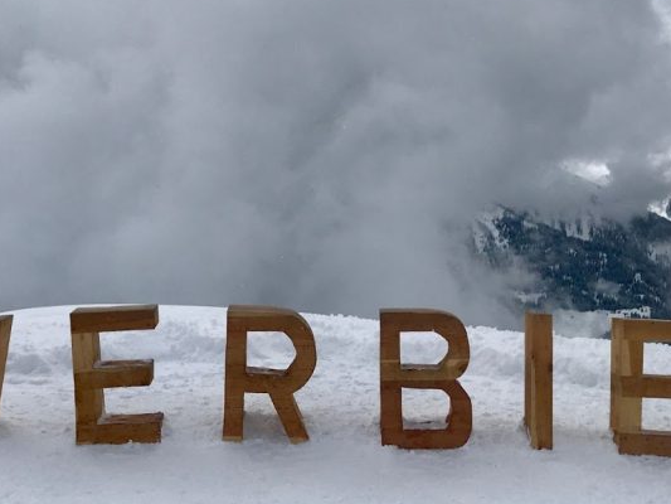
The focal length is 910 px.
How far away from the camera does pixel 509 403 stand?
13767mm

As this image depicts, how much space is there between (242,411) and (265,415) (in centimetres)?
88

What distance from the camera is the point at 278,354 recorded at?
16.8 meters

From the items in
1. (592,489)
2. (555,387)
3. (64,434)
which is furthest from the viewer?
(555,387)

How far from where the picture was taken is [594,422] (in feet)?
41.6

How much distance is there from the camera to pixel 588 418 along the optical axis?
42.4ft

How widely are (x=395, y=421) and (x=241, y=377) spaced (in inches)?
80.7

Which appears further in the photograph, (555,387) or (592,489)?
(555,387)

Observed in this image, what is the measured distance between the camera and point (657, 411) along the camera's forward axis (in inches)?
536

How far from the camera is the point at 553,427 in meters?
11.9

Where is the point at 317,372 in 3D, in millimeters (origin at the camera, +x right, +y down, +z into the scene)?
(-306, 2083, 15551)

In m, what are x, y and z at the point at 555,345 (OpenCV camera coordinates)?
(4.00, 1.72, 16.51)

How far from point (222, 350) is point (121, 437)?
518 cm

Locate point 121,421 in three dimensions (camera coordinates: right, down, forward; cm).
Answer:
(-276, 219, 1154)

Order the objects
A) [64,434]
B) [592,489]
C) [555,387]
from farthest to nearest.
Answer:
1. [555,387]
2. [64,434]
3. [592,489]

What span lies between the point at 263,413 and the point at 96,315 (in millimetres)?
2649

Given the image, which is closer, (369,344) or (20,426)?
(20,426)

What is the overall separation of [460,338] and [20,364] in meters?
8.28

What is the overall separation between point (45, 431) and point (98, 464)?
5.07 ft

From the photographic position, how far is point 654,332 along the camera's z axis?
11.4 m

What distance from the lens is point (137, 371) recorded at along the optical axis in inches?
458

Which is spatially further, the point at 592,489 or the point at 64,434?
the point at 64,434

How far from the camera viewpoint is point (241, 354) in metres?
11.6
